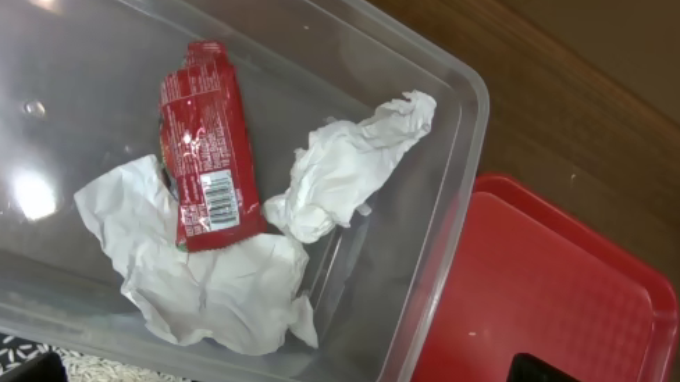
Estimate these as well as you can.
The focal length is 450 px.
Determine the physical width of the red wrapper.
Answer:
Around 4.7 cm across.
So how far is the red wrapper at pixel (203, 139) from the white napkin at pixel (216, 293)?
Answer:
That's roughly 8.8 cm.
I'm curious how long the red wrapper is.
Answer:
About 11.3 cm, I think.
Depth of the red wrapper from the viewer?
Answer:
Looks like 24.9 cm.
